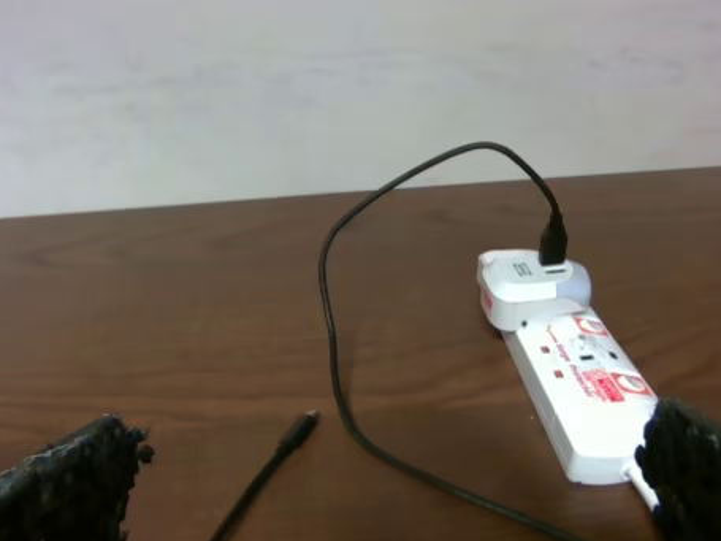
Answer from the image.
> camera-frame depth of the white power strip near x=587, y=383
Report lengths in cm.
Roughly 29.4 cm
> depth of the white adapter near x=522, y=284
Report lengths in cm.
Roughly 33.4 cm
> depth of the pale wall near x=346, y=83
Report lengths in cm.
Roughly 54.8 cm
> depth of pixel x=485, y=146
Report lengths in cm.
Roughly 56.8 cm
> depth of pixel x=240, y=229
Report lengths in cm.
Roughly 55.1 cm
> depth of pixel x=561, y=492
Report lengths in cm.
Roughly 26.4 cm
